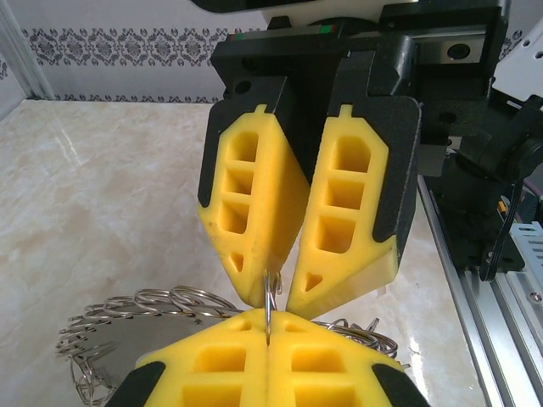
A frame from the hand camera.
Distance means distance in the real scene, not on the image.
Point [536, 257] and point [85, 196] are 55.8 centimeters apart.
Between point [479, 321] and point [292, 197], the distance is 29.4 centimeters.
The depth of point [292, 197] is 12.8 centimeters.
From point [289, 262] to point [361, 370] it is 30.9 centimeters.
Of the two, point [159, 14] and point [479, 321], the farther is point [159, 14].
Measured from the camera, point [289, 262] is 36.9 centimeters away.
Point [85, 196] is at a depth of 45.6 centimeters.
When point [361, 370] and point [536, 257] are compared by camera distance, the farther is point [536, 257].
